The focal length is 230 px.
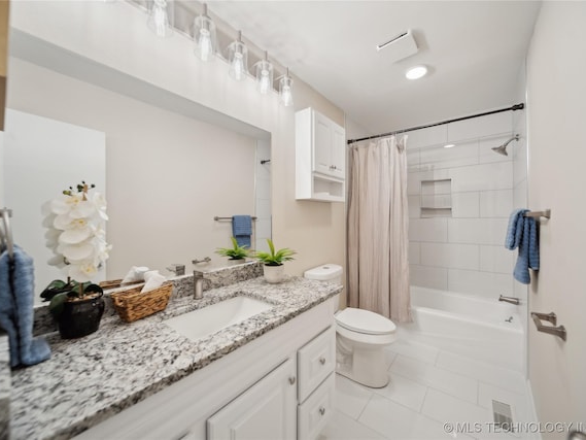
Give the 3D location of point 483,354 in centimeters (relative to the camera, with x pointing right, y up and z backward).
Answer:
(158, -111, -184)

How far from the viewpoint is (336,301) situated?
191 centimetres

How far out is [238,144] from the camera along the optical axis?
4.74 feet

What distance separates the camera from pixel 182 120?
1191 mm

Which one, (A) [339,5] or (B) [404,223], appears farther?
(B) [404,223]

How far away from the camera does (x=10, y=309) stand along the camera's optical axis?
61 cm

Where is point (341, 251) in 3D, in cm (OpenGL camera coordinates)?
(52, -33, -239)

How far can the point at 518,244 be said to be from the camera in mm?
1244

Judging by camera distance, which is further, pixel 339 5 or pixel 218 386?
pixel 339 5

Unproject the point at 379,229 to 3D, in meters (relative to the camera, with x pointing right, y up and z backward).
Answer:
(0.88, -0.09, -2.29)

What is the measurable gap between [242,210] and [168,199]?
1.42ft

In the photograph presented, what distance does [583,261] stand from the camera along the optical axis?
67cm

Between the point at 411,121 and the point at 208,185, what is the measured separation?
2.48 m

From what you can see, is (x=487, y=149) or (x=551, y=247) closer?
(x=551, y=247)

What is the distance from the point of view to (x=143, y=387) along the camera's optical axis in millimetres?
558

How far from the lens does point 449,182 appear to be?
2.59m

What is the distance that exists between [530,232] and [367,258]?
1.31m

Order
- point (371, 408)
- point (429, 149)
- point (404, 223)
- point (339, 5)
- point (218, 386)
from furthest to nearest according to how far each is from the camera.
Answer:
point (429, 149) > point (404, 223) > point (371, 408) > point (339, 5) > point (218, 386)

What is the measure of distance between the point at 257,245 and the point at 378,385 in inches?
52.0

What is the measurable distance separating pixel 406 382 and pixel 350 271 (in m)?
1.04

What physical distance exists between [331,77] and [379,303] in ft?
6.92

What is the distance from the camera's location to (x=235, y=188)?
4.65 ft

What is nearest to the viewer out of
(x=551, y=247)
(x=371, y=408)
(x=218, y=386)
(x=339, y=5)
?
(x=218, y=386)
